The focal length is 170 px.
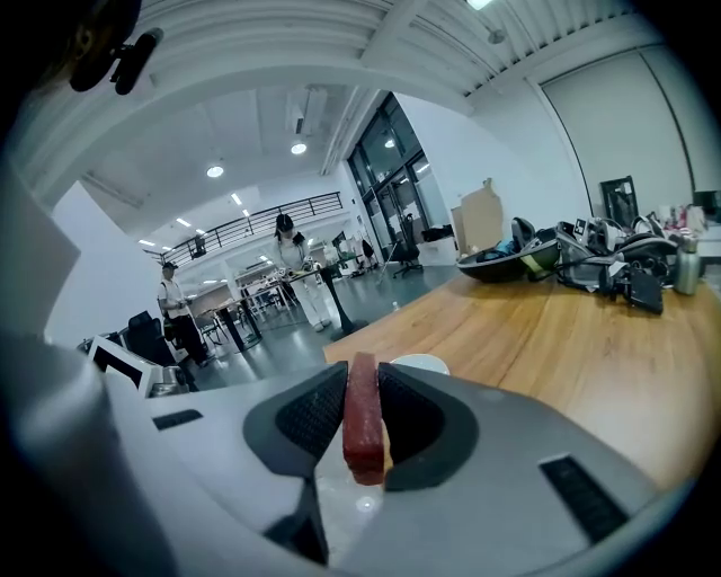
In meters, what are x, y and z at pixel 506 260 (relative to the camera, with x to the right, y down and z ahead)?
(0.472, -0.072, 0.462)

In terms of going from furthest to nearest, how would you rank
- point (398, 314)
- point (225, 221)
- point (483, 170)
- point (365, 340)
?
point (225, 221) → point (483, 170) → point (398, 314) → point (365, 340)

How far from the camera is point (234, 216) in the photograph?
16.683 feet

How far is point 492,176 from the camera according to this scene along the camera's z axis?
207.0 centimetres

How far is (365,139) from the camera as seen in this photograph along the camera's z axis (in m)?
4.514

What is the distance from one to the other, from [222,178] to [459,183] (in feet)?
23.164

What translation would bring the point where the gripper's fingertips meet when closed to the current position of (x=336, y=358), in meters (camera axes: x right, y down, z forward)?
(-0.076, 0.184, 0.395)

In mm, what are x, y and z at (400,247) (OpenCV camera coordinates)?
(834, -790, 3689)

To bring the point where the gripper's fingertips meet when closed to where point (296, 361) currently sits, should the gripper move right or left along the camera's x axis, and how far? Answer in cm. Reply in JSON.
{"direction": "left", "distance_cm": 70.1}

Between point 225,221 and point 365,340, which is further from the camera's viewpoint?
point 225,221

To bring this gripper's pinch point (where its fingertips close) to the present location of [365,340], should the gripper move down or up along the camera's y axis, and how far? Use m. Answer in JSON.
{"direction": "down", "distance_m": 0.143}

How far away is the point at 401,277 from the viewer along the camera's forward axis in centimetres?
355.7

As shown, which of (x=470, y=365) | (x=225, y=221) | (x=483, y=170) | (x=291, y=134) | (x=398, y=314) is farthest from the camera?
(x=225, y=221)

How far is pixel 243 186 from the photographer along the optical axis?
480.1 cm

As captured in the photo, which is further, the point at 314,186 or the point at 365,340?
the point at 314,186

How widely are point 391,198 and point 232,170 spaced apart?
5.545 metres

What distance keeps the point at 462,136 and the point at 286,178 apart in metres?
5.833

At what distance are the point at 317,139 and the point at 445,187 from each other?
4857mm

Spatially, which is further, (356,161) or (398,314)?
(356,161)

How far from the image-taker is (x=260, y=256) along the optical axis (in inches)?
214.80

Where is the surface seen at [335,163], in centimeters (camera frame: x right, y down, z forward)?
(-107.0, -458.4, 574.8)

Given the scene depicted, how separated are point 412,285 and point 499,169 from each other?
239.3 centimetres

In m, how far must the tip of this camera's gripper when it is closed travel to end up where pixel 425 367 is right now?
0.292

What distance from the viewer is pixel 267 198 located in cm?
535.3

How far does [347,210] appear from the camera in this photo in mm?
6392

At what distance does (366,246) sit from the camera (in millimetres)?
5733

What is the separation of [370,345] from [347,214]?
661.8cm
